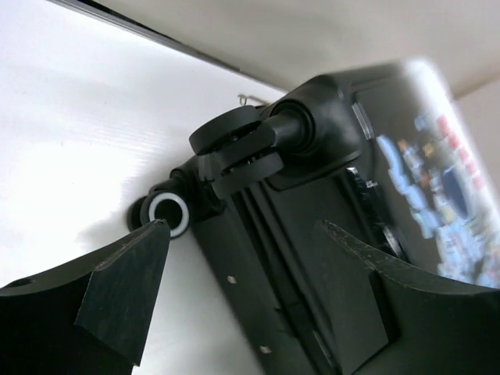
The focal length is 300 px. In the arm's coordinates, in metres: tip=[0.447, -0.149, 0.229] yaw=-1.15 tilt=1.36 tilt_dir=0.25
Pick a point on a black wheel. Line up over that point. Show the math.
Black wheel: at (217, 130)
Spot straight below the gripper: (114, 277)
Offset right in the picture ~ 0.002 m
Offset up in the picture ~ 0.073 m
Picture right, in the arm's axes = (cos(yaw), sin(yaw)) = (cos(-1.15), sin(-1.15)) = (0.408, -0.913)
Picture up, in the arm's axes = (-sin(yaw), cos(yaw)) = (0.913, 0.408)
Move = offset right * picture right + offset up * picture up = 0.002 * (0.408, -0.913) + 0.073 * (0.913, 0.408) = (0.067, 0.028) m
Goal = tip + move = (0.447, -0.149) + (0.067, 0.028) = (0.514, -0.121) m
Distance to move = sqrt(0.067**2 + 0.028**2) = 0.073 m
Lined up already (within 0.02 m)? 0.073 >= 0.02, so no
